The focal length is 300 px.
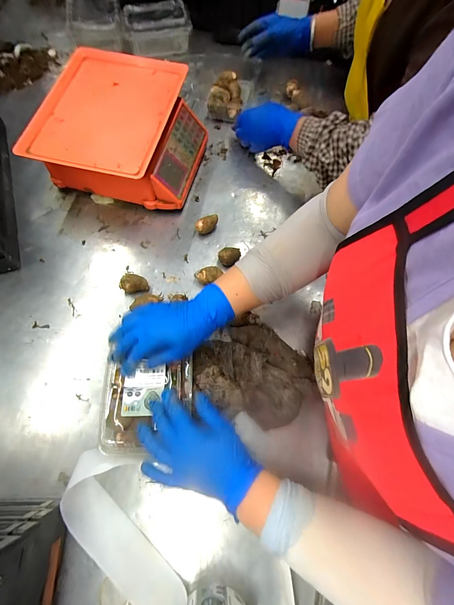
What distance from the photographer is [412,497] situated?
0.200m

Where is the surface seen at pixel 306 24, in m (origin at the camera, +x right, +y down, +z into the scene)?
(0.182, -0.639, 0.678)

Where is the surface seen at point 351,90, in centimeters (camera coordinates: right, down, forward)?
(22.6, -38.6, 54.2)

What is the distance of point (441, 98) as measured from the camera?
0.194 m

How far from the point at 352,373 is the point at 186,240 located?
0.438m

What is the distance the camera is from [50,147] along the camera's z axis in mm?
514

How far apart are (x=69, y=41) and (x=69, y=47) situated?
1.4cm

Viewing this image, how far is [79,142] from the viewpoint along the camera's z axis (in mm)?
519

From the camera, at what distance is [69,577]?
1.309 ft

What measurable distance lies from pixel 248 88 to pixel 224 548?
964 mm

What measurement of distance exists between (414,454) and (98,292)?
1.733 feet

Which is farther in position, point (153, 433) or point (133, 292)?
point (133, 292)

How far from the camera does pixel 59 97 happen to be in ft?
1.852

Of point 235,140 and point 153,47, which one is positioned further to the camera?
point 153,47

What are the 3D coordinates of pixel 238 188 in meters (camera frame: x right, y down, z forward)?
(0.024, -0.252, 0.648)

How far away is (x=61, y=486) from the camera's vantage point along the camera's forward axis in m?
0.438

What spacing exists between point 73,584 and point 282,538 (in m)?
0.319

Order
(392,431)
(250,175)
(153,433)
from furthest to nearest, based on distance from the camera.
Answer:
(250,175)
(153,433)
(392,431)

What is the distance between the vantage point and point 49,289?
21.74 inches

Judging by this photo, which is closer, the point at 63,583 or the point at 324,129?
the point at 63,583

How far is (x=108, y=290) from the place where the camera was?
1.824 feet

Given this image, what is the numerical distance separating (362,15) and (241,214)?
0.382 meters

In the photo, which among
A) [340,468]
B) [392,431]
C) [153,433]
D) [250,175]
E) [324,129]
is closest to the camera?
[392,431]
